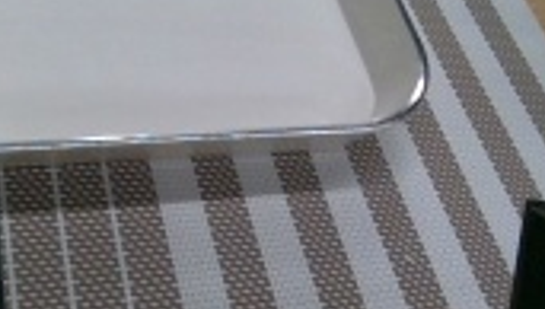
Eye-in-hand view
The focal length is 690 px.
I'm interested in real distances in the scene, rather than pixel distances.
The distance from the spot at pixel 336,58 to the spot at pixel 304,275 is 3.0 inches.
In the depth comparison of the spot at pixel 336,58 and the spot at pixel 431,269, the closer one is the spot at pixel 431,269.
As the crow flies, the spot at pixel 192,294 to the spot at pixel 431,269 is 2.5 inches.
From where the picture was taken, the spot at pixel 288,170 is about 7.5 inches away.
